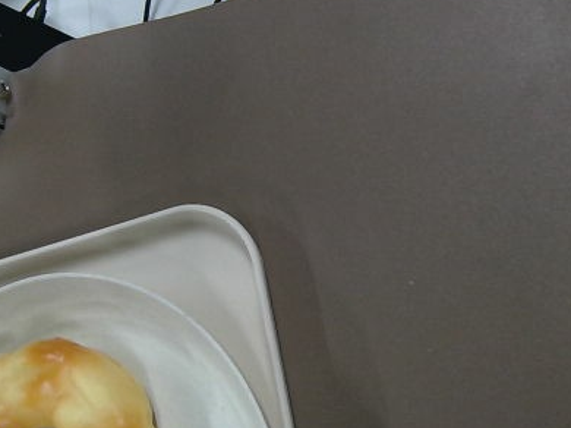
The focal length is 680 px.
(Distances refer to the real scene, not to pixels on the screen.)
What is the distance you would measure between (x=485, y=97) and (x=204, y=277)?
14.3 centimetres

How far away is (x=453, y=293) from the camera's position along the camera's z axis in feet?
0.87

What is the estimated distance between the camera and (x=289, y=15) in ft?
1.02

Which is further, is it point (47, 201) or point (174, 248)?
point (47, 201)

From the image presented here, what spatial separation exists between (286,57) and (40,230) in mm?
147

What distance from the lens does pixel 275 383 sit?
10.84 inches

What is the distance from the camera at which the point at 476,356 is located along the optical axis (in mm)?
257

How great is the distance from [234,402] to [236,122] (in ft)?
0.41

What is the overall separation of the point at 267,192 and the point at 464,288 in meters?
0.10

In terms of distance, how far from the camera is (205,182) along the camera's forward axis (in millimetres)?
312

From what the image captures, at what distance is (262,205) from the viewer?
300 millimetres

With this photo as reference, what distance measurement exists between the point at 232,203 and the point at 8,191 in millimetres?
123

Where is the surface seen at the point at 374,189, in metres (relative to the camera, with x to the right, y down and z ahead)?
(0.037, -0.010, 0.283)

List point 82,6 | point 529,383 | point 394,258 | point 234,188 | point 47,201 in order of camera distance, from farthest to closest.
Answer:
1. point 82,6
2. point 47,201
3. point 234,188
4. point 394,258
5. point 529,383

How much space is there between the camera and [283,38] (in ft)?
1.02

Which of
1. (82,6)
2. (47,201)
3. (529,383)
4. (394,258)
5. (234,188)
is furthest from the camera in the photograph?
(82,6)

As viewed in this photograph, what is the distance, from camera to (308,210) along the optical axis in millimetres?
292

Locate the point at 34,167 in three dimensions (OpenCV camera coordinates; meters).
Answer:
(-0.125, -0.023, 0.346)

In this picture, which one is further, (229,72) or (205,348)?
(229,72)

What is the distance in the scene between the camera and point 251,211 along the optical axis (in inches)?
11.87

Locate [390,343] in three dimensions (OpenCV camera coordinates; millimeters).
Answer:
(42, 52, 269)

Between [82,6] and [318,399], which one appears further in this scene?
[82,6]

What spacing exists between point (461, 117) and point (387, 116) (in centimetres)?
3.1
